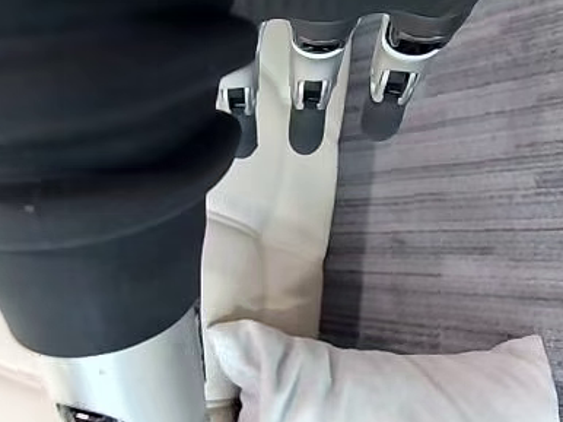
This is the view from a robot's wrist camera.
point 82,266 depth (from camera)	0.060 m
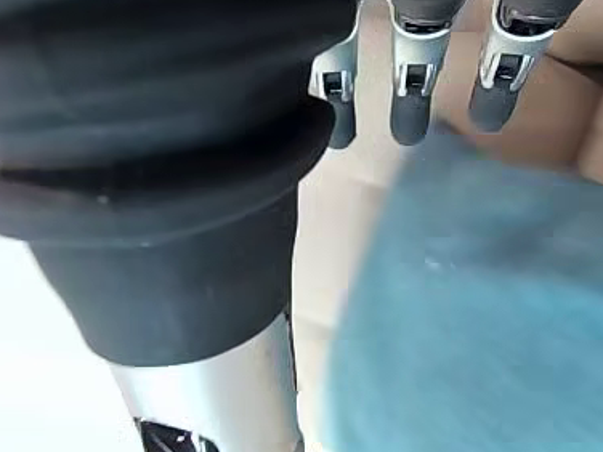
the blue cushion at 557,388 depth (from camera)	0.257 m
